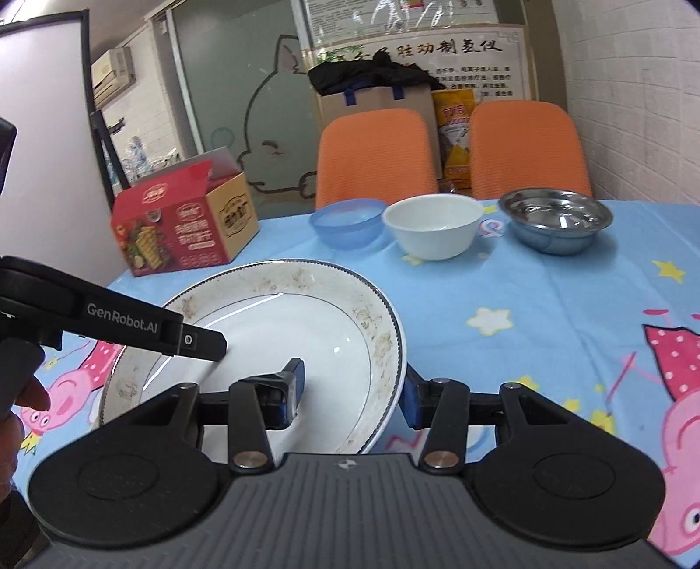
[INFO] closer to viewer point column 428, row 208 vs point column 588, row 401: point column 588, row 401
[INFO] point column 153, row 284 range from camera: 447 mm
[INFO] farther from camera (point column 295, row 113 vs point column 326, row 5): point column 295, row 113
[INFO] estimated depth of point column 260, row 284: 195 mm
